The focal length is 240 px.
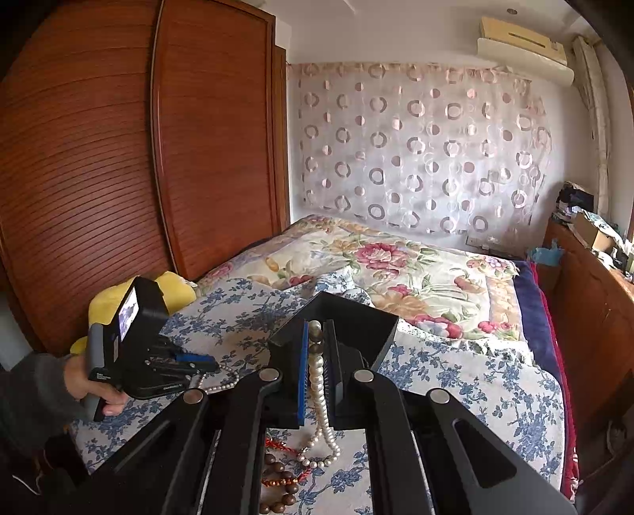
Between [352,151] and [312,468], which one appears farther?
[352,151]

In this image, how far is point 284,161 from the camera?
2191 mm

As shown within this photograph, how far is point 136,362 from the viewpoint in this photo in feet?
0.589

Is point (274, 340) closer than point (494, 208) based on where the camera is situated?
Yes

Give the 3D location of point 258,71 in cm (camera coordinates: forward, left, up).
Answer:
(96.5, 30.8, 104.5)

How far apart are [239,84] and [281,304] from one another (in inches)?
43.89

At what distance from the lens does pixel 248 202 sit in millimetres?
1233

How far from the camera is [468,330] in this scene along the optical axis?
694 millimetres

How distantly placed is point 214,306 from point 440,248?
49.40 inches

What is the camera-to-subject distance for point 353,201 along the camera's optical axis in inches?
85.00

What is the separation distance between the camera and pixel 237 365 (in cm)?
31.3

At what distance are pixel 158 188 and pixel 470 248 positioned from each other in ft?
7.214

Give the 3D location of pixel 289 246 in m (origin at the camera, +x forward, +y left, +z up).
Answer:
(1.190, 0.129, 0.101)

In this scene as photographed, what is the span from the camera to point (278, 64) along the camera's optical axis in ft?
5.381

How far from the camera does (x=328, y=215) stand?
92.12 inches

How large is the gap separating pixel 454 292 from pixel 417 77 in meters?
1.711

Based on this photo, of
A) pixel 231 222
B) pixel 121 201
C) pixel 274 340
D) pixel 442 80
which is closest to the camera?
pixel 274 340
